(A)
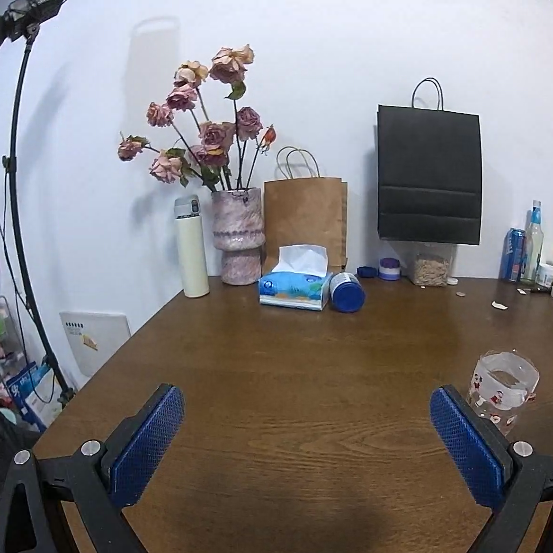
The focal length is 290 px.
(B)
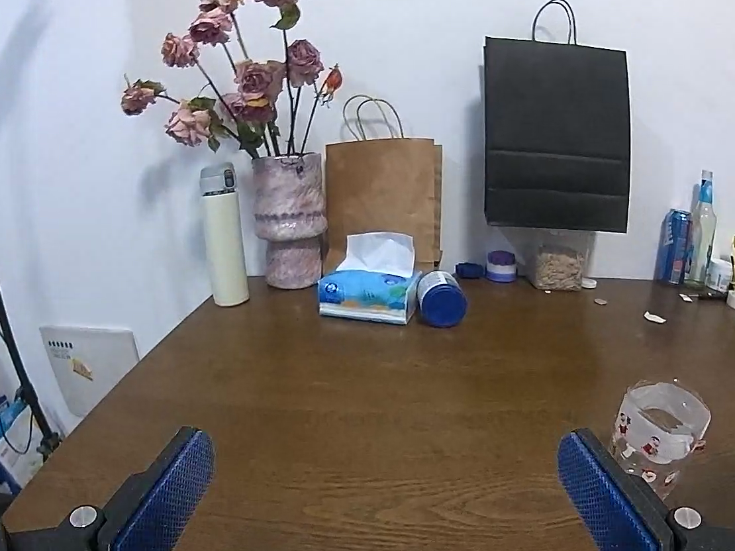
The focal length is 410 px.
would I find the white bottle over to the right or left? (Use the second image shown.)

Left.

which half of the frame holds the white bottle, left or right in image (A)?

Left.

